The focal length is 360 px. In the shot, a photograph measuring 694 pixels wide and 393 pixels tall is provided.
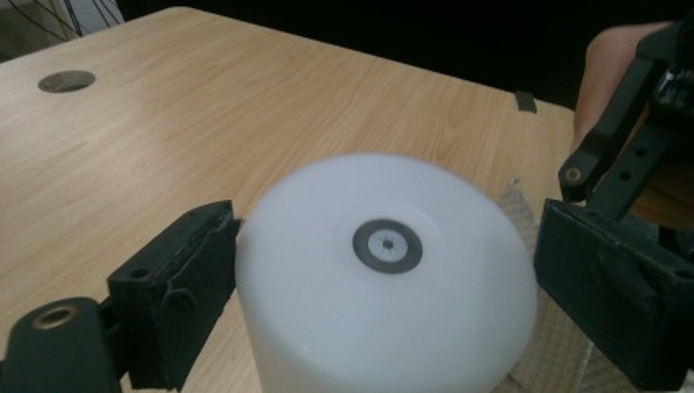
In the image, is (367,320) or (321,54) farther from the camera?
(321,54)

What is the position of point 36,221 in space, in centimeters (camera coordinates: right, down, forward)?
(-20.9, 1.7, 23.8)

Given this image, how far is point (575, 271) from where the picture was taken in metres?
0.08

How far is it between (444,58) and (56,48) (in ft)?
1.64

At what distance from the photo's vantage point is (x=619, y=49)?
142 millimetres

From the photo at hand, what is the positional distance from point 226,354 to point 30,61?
41.7cm

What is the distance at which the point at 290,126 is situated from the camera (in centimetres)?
34.3

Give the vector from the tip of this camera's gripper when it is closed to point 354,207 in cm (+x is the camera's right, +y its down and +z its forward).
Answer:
(-0.7, -0.4, -0.7)

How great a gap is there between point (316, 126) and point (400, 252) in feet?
0.88

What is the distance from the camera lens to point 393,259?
95 millimetres

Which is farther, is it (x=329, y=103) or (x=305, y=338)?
(x=329, y=103)

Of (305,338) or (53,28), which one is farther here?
(53,28)

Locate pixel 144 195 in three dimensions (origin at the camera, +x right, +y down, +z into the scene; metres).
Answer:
(-0.151, -0.001, 0.263)

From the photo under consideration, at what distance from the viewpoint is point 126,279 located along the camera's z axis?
0.06 meters

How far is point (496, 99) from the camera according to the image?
0.42 meters

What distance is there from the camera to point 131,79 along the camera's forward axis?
0.38 meters

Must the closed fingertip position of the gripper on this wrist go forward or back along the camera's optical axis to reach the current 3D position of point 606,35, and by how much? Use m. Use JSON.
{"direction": "forward", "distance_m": 0.037}

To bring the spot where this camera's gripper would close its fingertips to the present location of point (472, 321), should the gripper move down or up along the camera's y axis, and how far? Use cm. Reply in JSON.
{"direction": "down", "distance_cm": 2.2}

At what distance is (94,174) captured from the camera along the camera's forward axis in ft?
0.90

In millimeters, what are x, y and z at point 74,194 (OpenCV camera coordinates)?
(-200, -2, 258)

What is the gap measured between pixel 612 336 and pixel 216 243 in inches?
3.29

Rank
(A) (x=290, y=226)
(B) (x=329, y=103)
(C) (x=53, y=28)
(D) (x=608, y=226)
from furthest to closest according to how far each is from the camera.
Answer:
(C) (x=53, y=28)
(B) (x=329, y=103)
(A) (x=290, y=226)
(D) (x=608, y=226)

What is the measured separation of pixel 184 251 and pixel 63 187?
0.26 m

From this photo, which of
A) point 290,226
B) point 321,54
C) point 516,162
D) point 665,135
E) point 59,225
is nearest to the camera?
point 290,226

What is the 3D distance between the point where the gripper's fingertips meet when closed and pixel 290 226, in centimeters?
2.9

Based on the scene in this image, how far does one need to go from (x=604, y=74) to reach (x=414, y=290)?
125 millimetres

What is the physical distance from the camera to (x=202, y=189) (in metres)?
0.27
